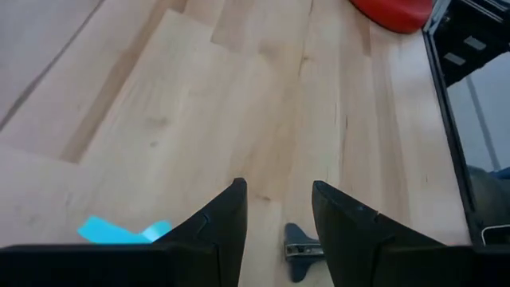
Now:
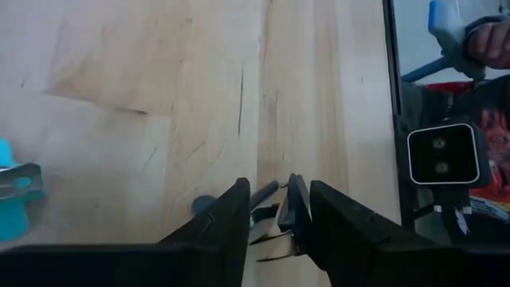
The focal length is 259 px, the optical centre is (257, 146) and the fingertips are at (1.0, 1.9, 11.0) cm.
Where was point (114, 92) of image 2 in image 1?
[256, 184]
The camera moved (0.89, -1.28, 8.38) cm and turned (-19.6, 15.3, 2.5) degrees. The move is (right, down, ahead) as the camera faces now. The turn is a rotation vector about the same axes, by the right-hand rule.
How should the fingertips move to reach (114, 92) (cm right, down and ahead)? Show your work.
Match in image 1: (256, 184)
Lens distortion: small
Corrected for the turn = (256, 184) rotated by (19.6, -15.3, -2.5) degrees = (184, 95)
Shift in x = 184 − 114 = 70 px
Pixels from centre = 184 − 257 = -73 px
Depth = (focal length × move right − pixels from centre × move ahead) / shift = (259 × 0.89 − (-73) × 8.38) / 70 = (230.51 − (-611.74)) / 70 = 842.25 / 70 = 12.0 cm
Right of the camera = (x − centre x) × depth / focal length = (114 − 257) × 12.0 / 259 = -6.6 cm
Down from the camera = (y − centre y) × depth / focal length = (92 − 146) × 12.0 / 259 = -2.5 cm
From the fingertips = (right, down, depth) − fingertips = (-6.6, -2.5, 12.0) − (1.0, 1.9, 11.0) = (-7.6, -4.4, 1.0) cm
Between the fingers? no
